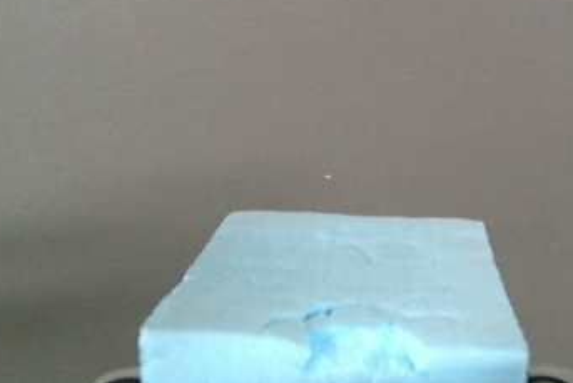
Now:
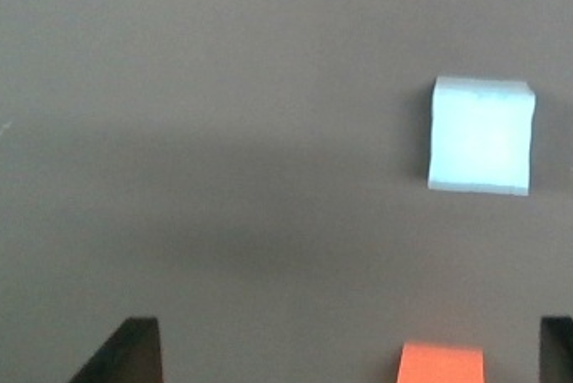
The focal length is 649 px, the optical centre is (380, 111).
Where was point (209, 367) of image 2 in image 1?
[542, 332]
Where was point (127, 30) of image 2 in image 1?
[426, 66]
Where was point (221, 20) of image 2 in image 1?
[508, 38]
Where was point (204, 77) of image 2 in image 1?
[500, 89]
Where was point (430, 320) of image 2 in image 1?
out of view
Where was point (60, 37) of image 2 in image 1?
[366, 86]
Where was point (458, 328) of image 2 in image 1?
out of view
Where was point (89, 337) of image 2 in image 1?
hidden
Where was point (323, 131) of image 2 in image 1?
out of view
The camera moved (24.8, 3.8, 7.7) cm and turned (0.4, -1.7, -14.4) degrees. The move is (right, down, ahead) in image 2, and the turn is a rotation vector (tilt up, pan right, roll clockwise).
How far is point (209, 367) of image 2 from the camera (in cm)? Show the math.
Match in image 1: (542, 332)
Lens distortion: small
Without the rotation = (542, 332) rotated by (-0.4, 1.7, 14.4) degrees = (501, 375)
Shift in x = 501 − 209 = 292 px
Pixels from centre = 501 − 380 = 121 px
Depth = (focal length × move right − pixels from centre × move ahead) ÷ shift = (649 × 24.8 − 121 × 7.7) ÷ 292 = (16095.2 − 931.7) ÷ 292 = 15163.5 ÷ 292 = 51.9 cm
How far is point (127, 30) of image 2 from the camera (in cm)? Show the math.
Match in image 1: (426, 66)
Lens distortion: small
Without the rotation = (426, 66) rotated by (-0.4, 1.7, 14.4) degrees = (454, 86)
Shift in x = 454 − 127 = 327 px
Pixels from centre = 454 − 380 = 74 px
Depth = (focal length × move right − pixels from centre × move ahead) ÷ shift = (649 × 24.8 − 74 × 7.7) ÷ 327 = (16095.2 − 569.8) ÷ 327 = 15525.4 ÷ 327 = 47.5 cm
